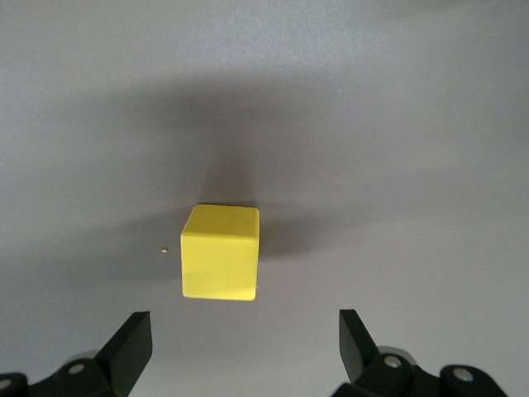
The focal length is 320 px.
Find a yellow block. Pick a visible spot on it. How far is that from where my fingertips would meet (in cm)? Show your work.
Where the fingertips would meet: pixel (245, 316), depth ~ 16.4 cm
Yellow block: pixel (219, 239), depth ~ 20.3 cm
Ahead = object depth - fingertip depth = 20.3 - 16.4 = 3.9 cm
Right of the fingertips ~ -1.9 cm
Down from the fingertips ~ -3.5 cm
Straight-line distance = sqrt(ahead**2 + right**2 + down**2) = sqrt(3.9**2 + (-1.9)**2 + (-3.5)**2) = 5.6 cm
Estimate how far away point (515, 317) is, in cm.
29.1
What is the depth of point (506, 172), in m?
0.240
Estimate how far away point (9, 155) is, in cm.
22.7
